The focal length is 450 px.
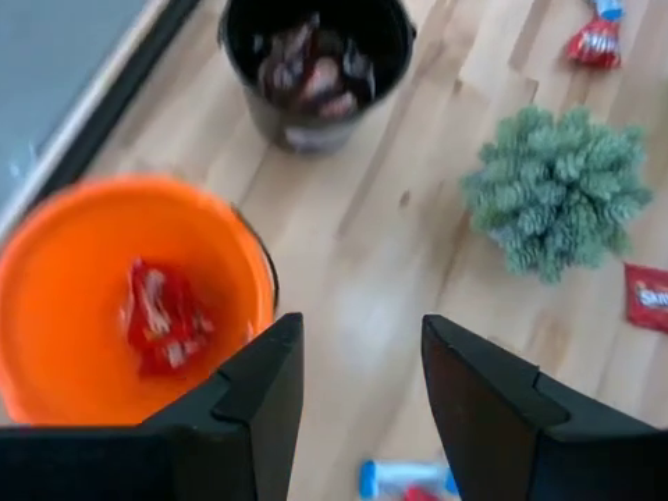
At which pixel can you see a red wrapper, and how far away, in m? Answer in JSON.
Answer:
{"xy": [162, 315], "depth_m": 0.360}

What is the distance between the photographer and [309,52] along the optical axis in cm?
39.6

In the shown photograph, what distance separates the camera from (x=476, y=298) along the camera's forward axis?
1.472 ft

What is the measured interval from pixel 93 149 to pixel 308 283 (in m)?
0.23

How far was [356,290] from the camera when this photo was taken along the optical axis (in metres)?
0.43

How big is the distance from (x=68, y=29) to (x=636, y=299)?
1502 mm

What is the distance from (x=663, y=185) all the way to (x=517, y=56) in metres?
0.22

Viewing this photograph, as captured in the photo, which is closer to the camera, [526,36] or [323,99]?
[323,99]

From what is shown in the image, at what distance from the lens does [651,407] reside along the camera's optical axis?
0.46m

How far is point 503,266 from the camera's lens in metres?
0.46

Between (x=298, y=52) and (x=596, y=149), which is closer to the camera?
(x=596, y=149)

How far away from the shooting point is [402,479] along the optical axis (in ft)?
1.28

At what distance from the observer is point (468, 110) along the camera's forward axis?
486 mm

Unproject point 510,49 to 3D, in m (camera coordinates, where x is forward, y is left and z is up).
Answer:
(0.509, -0.197, 0.226)

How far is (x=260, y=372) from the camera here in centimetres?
7.3

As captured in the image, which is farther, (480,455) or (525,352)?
(525,352)

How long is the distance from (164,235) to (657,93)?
0.57 meters

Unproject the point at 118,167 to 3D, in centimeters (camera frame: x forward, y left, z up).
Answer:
(41.0, 19.8, 7.6)
